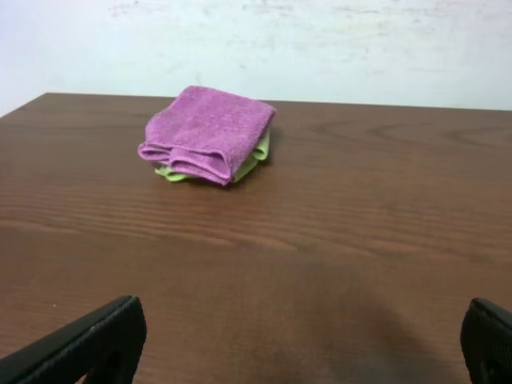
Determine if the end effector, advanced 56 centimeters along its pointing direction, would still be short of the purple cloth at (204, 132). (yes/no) no
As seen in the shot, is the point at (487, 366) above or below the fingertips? below
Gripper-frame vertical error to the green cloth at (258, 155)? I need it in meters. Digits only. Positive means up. -0.071
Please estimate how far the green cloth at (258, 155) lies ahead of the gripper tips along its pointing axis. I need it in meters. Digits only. 0.323
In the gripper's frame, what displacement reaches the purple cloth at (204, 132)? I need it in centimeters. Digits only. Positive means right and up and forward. (-11.1, -4.1, 31.6)
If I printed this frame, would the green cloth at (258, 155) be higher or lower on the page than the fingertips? higher
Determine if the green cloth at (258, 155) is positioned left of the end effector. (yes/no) yes
